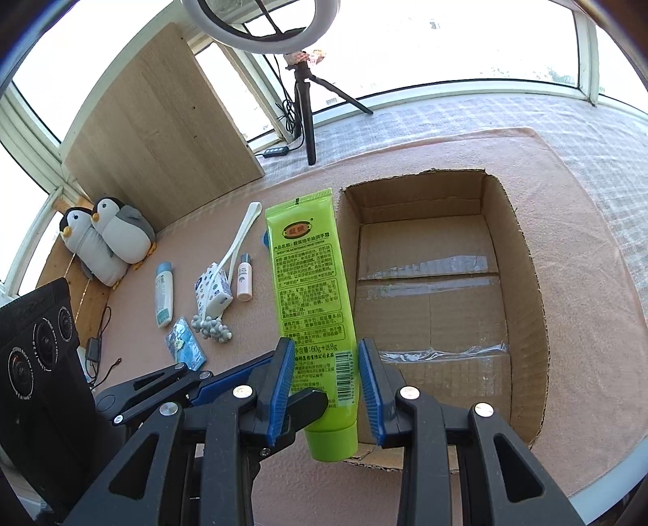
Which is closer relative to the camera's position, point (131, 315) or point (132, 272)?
point (131, 315)

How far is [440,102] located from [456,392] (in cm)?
54.7

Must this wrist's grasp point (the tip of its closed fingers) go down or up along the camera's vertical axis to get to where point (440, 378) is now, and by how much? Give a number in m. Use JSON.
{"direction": "down", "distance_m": 0.049}

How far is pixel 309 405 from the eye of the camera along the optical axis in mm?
106

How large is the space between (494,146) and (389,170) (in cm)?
18.8

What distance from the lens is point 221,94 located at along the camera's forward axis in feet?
1.426

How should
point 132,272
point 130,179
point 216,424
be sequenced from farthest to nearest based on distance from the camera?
point 132,272 > point 130,179 > point 216,424

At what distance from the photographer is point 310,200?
14.7 centimetres

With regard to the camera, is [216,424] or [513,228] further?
[513,228]

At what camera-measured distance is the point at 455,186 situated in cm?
22.9

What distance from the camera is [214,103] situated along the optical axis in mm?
343

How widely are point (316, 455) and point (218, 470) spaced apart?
90 mm

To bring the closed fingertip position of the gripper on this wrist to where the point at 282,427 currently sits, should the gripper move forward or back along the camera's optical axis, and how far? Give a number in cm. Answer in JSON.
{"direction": "back", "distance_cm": 3.7}

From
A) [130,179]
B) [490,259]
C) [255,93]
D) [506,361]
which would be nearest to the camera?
[506,361]

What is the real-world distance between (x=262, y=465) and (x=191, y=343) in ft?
0.683

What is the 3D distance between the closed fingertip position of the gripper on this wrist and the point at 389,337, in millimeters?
118

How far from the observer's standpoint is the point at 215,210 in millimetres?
492

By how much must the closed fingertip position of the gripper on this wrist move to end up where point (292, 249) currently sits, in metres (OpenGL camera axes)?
(-0.020, 0.054, -0.012)

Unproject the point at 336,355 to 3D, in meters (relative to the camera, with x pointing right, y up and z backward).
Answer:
(0.006, -0.038, -0.123)

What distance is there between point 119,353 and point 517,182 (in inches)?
32.71

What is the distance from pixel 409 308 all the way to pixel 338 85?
516 mm

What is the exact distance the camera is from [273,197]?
0.418 m

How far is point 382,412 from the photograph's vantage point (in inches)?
2.82

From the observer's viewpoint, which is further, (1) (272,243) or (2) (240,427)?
(1) (272,243)

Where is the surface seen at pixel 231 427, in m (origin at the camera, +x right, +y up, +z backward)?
(-0.028, -0.043, -0.061)

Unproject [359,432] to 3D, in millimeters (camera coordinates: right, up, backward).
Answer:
(31, -138, -197)

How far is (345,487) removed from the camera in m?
0.176
